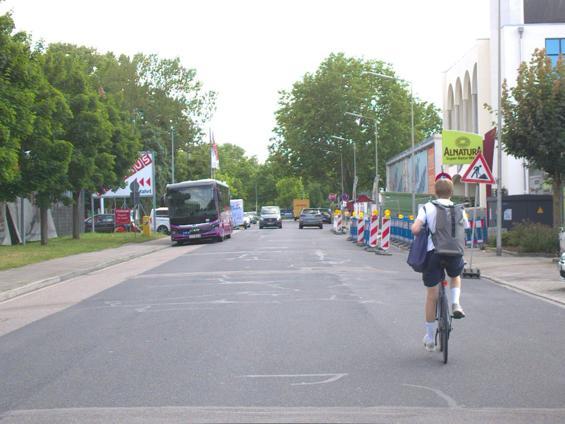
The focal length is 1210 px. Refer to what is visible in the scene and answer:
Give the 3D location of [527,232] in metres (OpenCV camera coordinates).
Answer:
(8.60, 0.71, 42.48)

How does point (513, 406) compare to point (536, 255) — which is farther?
point (536, 255)

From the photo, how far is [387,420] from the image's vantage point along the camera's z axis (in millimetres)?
9021

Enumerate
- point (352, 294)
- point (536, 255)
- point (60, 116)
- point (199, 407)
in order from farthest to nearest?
point (60, 116), point (536, 255), point (352, 294), point (199, 407)

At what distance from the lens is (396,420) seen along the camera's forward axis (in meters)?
9.02

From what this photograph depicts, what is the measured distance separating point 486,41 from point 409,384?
2619 inches

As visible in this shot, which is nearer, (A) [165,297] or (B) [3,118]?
(A) [165,297]

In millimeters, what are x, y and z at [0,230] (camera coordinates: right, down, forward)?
(-10723, 686, 46038)

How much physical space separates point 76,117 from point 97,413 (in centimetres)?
3792

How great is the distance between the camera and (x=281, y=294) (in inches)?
875

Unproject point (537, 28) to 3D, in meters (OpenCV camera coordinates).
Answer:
(14.63, -10.49, 69.51)

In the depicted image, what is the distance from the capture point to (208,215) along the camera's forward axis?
6115cm

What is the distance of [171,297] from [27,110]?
15.1 m

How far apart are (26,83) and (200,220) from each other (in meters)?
25.1

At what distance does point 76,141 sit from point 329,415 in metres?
45.4

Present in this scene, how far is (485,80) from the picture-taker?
79.3m

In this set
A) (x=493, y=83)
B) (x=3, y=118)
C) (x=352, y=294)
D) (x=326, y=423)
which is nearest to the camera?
(x=326, y=423)

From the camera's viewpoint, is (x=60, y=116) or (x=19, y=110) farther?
(x=60, y=116)

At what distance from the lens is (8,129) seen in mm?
34473

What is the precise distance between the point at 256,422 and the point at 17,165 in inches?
1079

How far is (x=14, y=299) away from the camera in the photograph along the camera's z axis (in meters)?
25.0

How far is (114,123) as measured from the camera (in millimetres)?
54338

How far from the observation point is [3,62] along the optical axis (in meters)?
35.5
